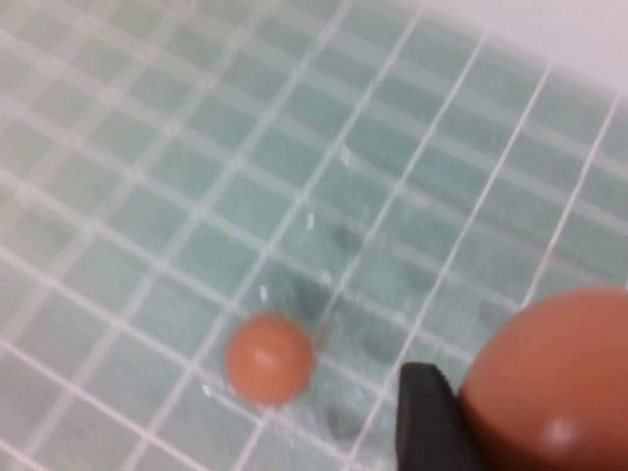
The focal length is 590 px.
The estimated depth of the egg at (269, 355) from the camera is 27.5 centimeters.
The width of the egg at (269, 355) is 4.2 centimeters.
